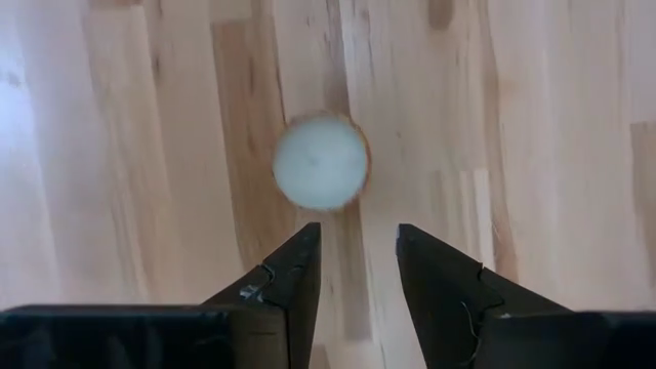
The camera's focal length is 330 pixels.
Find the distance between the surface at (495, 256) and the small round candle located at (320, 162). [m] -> roughly 0.141 meters
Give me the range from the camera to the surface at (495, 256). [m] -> roughly 0.230 meters
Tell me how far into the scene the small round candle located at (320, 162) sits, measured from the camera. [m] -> roughly 0.194 meters
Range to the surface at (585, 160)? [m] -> roughly 0.223 meters
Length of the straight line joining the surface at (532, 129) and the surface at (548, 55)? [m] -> roughly 0.049 meters
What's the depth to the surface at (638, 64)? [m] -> roughly 0.216 meters
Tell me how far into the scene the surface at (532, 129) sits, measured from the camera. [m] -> roughly 0.222 meters
